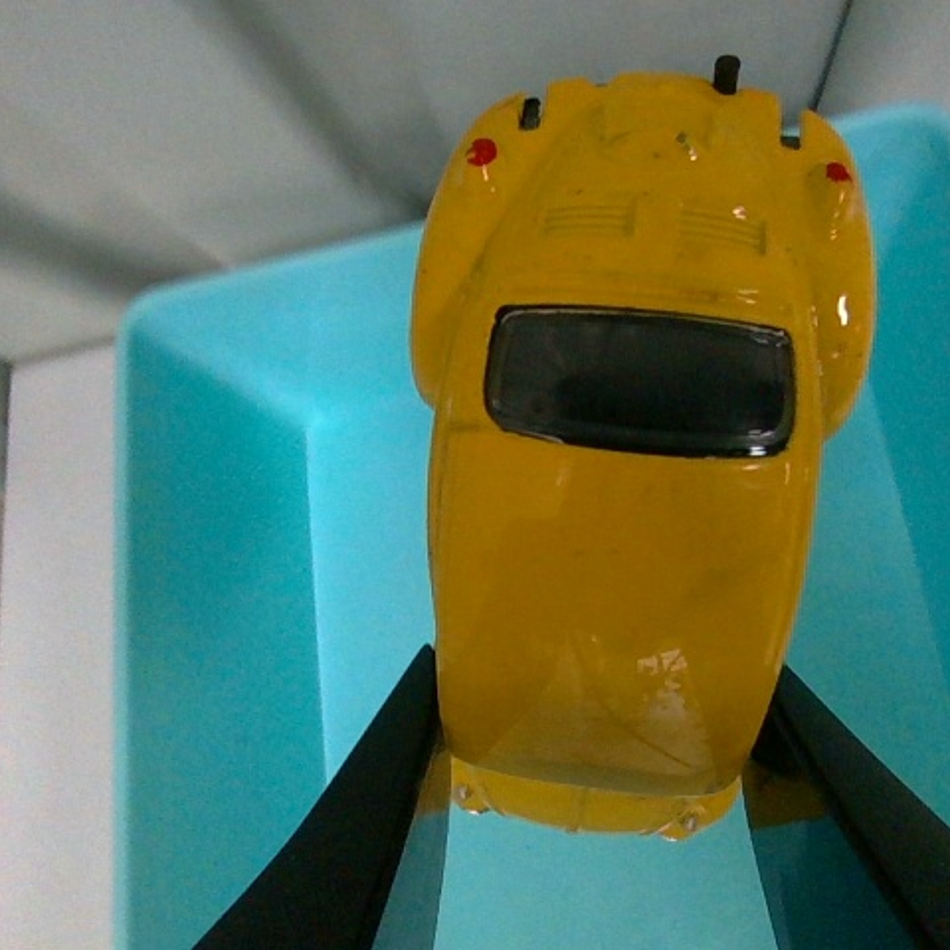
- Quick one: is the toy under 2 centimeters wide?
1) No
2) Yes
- 1
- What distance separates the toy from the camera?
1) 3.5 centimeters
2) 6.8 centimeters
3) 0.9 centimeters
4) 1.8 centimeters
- 2
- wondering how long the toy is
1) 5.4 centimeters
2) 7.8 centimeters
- 2
